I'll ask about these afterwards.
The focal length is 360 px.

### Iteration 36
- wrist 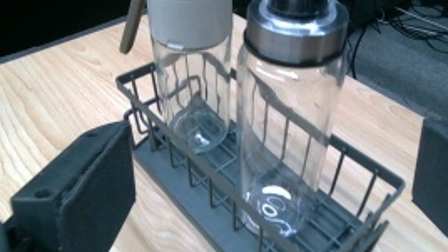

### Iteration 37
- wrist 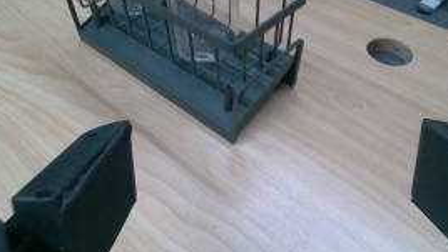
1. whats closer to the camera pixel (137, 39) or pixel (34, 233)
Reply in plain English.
Between pixel (34, 233) and pixel (137, 39), the nearer to the camera turns out to be pixel (34, 233).
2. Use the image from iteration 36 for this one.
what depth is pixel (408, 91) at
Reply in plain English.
The camera sees pixel (408, 91) at a depth of 1457 millimetres.
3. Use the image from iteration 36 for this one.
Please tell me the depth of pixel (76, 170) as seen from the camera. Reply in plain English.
The distance between the lens and pixel (76, 170) is 73 millimetres.
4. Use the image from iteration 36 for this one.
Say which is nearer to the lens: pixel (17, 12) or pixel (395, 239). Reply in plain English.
Comparing how far pixel (17, 12) and pixel (395, 239) are from the camera, the nearer is pixel (395, 239).
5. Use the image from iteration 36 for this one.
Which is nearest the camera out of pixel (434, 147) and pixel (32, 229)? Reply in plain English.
Depth-wise, of pixel (434, 147) and pixel (32, 229), the nearer is pixel (32, 229).
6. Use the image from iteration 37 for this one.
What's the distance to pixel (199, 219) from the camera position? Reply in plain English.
The distance between the lens and pixel (199, 219) is 267 millimetres.
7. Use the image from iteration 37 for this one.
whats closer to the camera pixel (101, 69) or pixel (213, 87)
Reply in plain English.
Between pixel (101, 69) and pixel (213, 87), the one closer to the camera is pixel (213, 87).
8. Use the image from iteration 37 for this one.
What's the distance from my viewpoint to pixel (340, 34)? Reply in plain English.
The z-distance from the camera to pixel (340, 34) is 413 millimetres.
